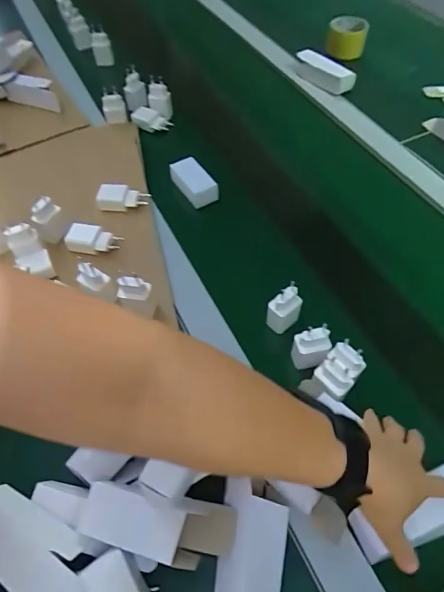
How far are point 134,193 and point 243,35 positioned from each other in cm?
65.1

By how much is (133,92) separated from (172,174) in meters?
0.24

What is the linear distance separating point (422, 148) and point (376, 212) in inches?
6.44

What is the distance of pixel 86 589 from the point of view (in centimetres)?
33.3

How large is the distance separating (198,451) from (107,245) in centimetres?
42.1

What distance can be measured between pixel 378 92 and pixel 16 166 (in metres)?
0.78

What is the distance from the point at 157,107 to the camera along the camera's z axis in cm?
79.8

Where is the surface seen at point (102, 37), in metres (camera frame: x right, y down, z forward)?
(-0.262, -0.569, 0.905)

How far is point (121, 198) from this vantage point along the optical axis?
2.142 ft

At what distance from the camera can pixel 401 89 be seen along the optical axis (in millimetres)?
892

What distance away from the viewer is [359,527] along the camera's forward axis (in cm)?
40.0

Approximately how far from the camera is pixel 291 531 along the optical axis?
0.41 metres

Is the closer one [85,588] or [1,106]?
[85,588]

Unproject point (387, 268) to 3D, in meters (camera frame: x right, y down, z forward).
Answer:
(0.283, -0.048, 0.702)

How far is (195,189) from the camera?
670mm

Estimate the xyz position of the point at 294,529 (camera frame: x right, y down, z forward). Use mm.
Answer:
(71, 231, 405)

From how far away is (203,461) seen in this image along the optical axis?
0.26 metres

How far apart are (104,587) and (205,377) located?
0.22 meters

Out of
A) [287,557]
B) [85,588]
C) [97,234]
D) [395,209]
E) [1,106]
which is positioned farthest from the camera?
[1,106]

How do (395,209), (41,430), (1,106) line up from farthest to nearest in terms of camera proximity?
(1,106)
(395,209)
(41,430)

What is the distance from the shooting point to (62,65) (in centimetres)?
97.7

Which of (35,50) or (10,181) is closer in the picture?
(10,181)

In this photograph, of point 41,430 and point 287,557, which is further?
point 287,557
